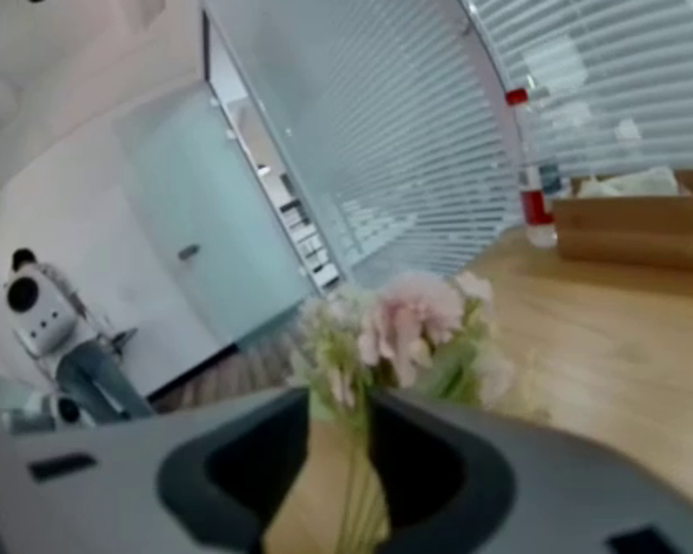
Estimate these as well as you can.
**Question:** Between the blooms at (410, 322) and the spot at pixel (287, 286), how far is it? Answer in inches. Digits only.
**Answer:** 83.3

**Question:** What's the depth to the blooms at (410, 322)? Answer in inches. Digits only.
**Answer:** 5.8

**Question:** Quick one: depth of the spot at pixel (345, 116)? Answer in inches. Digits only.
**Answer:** 25.9

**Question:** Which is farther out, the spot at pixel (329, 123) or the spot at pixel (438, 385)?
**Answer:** spot at pixel (329, 123)

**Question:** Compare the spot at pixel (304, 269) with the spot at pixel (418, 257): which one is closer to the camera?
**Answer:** spot at pixel (418, 257)

